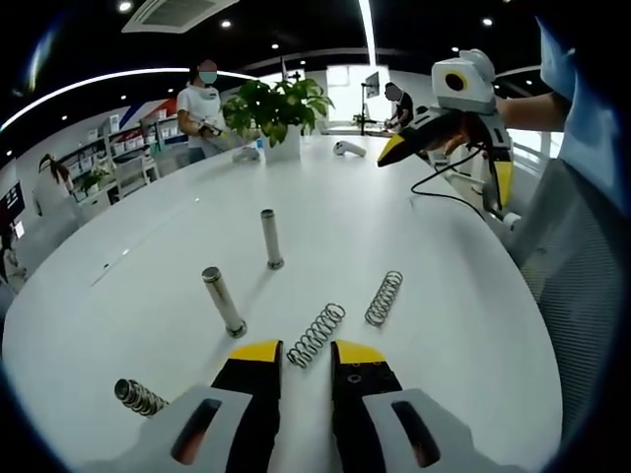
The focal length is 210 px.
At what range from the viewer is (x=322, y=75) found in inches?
165.04

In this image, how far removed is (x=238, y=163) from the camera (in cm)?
76.5

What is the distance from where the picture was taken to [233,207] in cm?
35.1

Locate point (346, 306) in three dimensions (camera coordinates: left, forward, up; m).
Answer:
(-0.029, 0.158, -0.049)

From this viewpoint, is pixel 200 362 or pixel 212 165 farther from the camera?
pixel 212 165

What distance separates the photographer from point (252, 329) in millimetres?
143

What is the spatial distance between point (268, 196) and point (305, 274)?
23.3cm

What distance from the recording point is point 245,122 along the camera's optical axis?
62.6 cm

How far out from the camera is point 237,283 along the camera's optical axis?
187 millimetres

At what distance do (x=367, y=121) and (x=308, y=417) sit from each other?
10.054 feet

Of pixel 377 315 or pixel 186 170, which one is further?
pixel 186 170

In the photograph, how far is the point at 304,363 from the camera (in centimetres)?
11.9

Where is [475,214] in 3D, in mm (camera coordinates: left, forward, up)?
(-298, 285, 56)

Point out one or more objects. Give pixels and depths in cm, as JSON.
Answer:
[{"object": "potted plant", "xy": [277, 109], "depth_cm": 57.0}]

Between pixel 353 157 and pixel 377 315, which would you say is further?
pixel 353 157

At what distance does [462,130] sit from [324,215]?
236mm

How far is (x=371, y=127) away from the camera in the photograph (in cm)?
271.3

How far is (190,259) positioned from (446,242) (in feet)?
1.03
